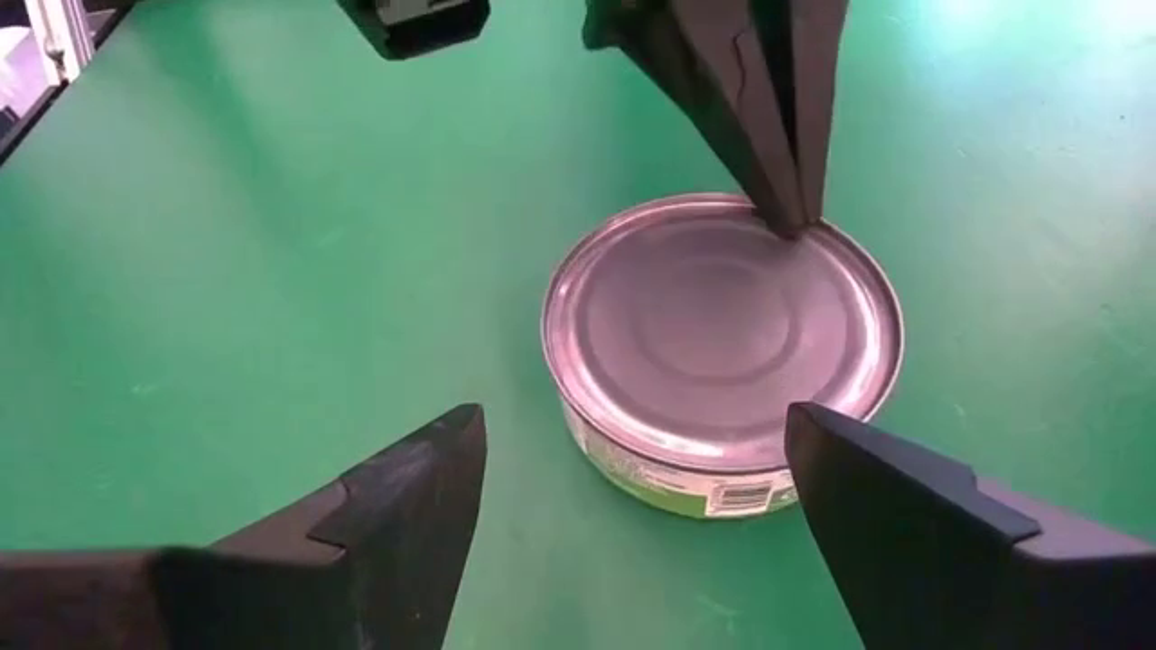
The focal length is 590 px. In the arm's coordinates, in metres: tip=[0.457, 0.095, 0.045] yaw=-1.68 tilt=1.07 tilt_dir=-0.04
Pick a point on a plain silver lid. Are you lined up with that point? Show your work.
Plain silver lid: pixel (723, 334)
Going straight down, the gripper lands at: (649, 463)
Error right in the picture ≈ 0.020 m
Error up in the picture ≈ 0.029 m
Picture right, in the arm's axes = (cos(yaw), sin(yaw)) = (cos(-1.68), sin(-1.68)) = (-0.109, -0.994)
Picture up, in the arm's axes = (-sin(yaw), cos(yaw)) = (0.994, -0.109)
Move = error right × picture right + error up × picture up = 0.020 × (-0.109, -0.994) + 0.029 × (0.994, -0.109) = (0.027, -0.023) m
Target = tip + move = (0.457, 0.095) + (0.027, -0.023) = (0.484, 0.072) m
Length of the move = √(0.027² + (-0.023)²) = 0.035 m
Lined up (within 0.02 m)? 0.035 ≥ 0.02, so no
